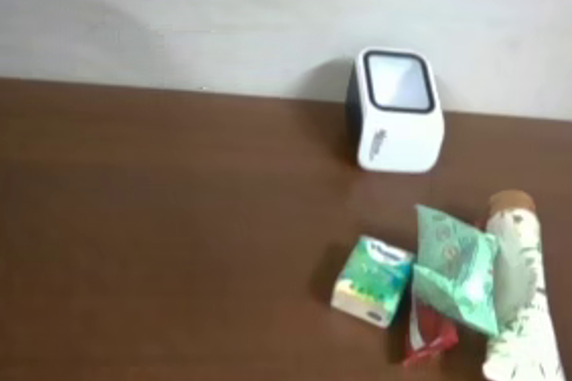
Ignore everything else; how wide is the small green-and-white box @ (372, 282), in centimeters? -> ~5.3 cm.
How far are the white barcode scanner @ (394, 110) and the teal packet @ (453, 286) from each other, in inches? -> ~9.7 in.
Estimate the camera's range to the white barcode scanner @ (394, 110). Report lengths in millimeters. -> ~690 mm.
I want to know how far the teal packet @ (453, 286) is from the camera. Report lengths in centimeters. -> ~50.6 cm.
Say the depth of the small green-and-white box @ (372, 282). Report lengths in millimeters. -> ~544 mm.
